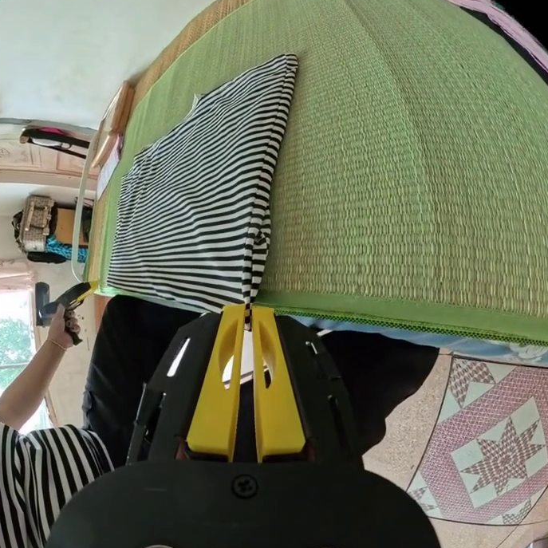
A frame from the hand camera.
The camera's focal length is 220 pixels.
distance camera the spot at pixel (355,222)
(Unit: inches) 8.1 in
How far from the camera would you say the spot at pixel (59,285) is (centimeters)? 225.9 cm
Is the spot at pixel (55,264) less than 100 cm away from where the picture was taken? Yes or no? No
